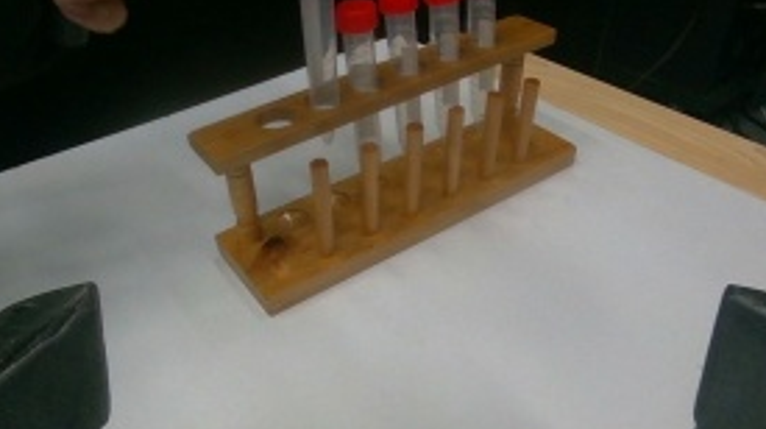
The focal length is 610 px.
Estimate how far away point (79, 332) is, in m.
0.078
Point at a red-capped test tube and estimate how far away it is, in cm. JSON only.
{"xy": [357, 6], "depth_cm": 30.5}
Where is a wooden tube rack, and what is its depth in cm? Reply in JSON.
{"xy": [296, 249], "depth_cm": 34.8}
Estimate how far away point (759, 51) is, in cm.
140.8
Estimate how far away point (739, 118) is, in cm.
157.9
